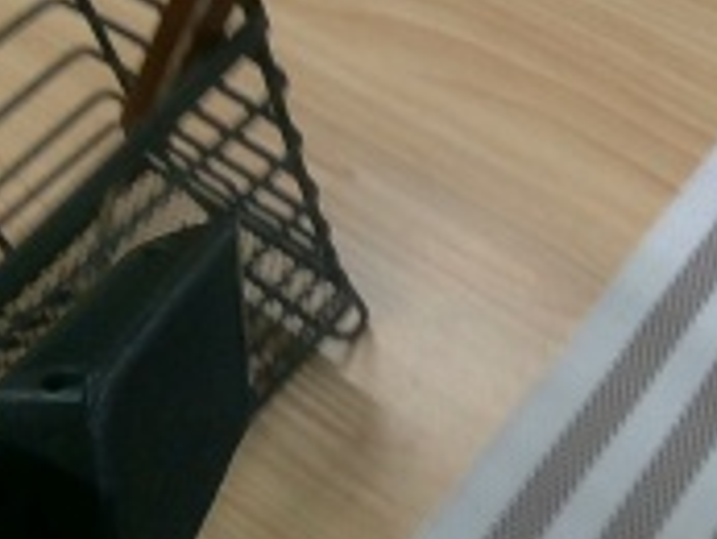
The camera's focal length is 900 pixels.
### Could you estimate how far the point at 611,512 is from the camera?
a: 0.02 m
b: 0.11 m
c: 0.05 m
d: 0.22 m
d: 0.22 m

### Quick sanity check: the point at 441,412 more than 0.2 m out from the camera?
a: No
b: Yes
b: Yes

### Quick check: how far is the point at 524,371 from the point at 611,512?
a: 0.04 m
b: 0.07 m
a: 0.04 m

### Let me know the depth of the point at 524,371.
a: 0.46 m
b: 0.84 m
c: 0.14 m
d: 0.25 m
d: 0.25 m

### Need depth of the point at 428,321 from the camera.
a: 0.16 m
b: 0.26 m
c: 0.42 m
b: 0.26 m

### Where along the depth axis is the point at 470,259, counting from the camera?
a: 0.27 m
b: 0.54 m
a: 0.27 m

### Say how far the point at 441,412 is from the point at 387,292.
a: 0.08 m
b: 0.04 m
c: 0.02 m
d: 0.17 m
b: 0.04 m

